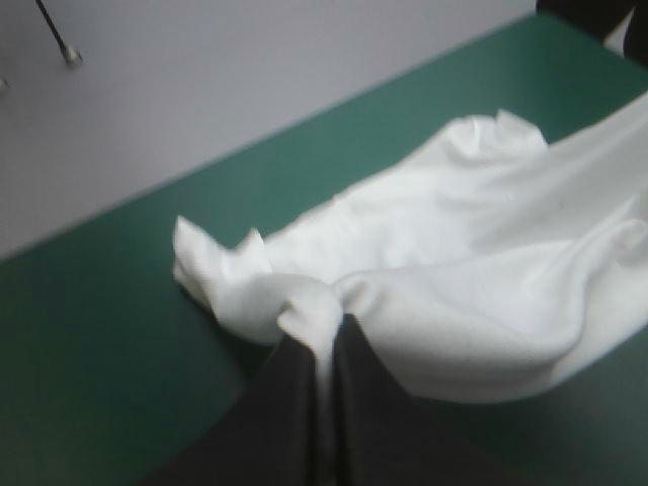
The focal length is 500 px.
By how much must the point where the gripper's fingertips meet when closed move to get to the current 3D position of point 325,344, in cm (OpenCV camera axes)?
(0.0, -0.5, -1.5)

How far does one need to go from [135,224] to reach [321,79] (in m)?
1.656

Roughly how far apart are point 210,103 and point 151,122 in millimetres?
261

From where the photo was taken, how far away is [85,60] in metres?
2.526

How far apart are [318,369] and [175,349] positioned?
0.525m

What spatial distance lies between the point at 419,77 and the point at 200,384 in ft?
1.980

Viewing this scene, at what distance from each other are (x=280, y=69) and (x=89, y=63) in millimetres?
986

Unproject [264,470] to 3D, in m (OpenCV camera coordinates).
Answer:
(-0.007, 0.030, 0.061)

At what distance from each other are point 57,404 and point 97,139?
1779mm

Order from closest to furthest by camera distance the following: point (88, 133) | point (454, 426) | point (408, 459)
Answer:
point (408, 459) → point (454, 426) → point (88, 133)

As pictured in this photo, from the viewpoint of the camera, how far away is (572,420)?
492 mm

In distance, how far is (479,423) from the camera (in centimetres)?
49.8

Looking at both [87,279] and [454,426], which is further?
[87,279]

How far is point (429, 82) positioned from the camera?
0.849m

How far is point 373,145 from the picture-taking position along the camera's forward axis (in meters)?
0.769

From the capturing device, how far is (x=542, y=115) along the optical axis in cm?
76.6

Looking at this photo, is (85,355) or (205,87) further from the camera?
(205,87)

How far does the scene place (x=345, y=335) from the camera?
0.103 m

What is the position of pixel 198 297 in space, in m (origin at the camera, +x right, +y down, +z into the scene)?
(-0.150, 0.099, 0.624)

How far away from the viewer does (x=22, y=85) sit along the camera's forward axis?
2447 millimetres

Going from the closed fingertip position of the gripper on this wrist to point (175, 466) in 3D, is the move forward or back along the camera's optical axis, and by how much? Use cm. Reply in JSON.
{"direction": "back", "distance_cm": 5.7}

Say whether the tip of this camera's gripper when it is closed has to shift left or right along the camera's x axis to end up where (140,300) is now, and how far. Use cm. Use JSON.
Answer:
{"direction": "left", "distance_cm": 22.8}

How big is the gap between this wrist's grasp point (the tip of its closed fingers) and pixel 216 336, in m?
0.499

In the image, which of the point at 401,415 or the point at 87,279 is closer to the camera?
the point at 401,415

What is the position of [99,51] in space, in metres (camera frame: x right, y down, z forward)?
(-1.116, -0.849, 2.564)

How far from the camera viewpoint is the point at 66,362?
1.938ft

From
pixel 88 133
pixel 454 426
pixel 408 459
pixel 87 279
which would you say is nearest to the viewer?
pixel 408 459
